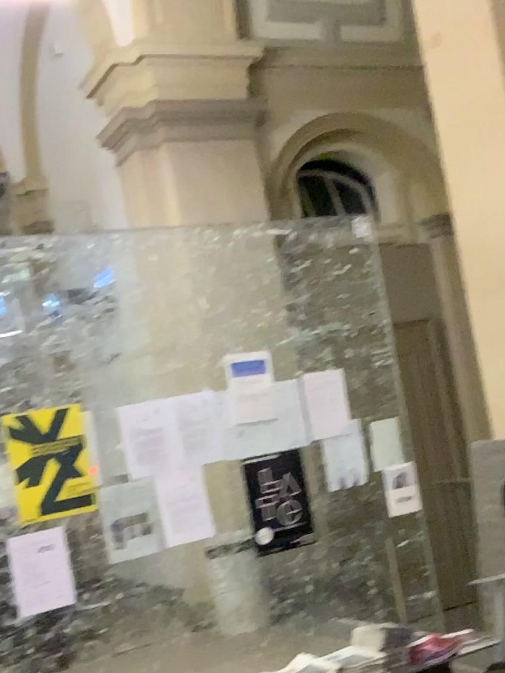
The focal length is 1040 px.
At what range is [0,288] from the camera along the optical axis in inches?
158

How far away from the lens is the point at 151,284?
14.1 ft

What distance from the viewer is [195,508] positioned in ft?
13.9

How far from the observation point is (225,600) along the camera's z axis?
13.9ft

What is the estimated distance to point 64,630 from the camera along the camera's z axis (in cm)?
394

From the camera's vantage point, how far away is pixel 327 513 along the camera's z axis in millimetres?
4508

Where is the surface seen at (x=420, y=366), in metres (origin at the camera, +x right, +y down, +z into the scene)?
(0.80, 0.15, 4.91)

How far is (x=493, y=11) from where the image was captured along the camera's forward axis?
472 cm

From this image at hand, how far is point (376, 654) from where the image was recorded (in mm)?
4272

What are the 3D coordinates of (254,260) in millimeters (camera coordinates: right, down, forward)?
(10, -332, 4519)

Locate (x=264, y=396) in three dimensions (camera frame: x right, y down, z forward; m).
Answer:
(0.05, 0.26, 4.43)

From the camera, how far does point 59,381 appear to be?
13.4 feet
